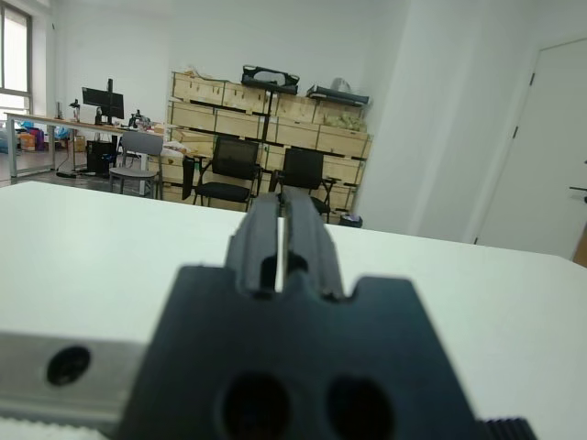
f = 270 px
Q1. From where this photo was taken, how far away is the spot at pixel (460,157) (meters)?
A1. 2.47 m.

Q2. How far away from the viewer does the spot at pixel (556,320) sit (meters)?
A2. 0.38 m.

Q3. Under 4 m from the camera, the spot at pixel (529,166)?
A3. Yep.

